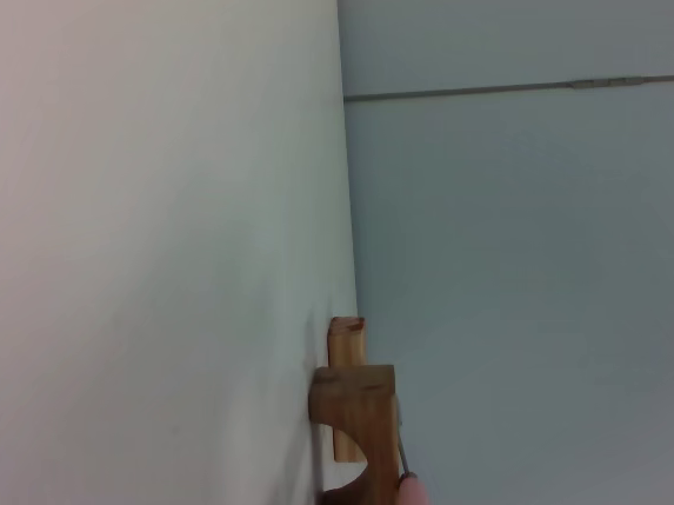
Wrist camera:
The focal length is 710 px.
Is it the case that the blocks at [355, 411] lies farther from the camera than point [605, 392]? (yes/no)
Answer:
no
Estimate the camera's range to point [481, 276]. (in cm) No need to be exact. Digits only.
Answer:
55
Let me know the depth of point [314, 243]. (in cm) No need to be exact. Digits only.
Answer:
30
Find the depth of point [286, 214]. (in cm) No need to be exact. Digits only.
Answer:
22
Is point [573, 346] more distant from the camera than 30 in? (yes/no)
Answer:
no
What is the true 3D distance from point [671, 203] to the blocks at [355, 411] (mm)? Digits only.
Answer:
372
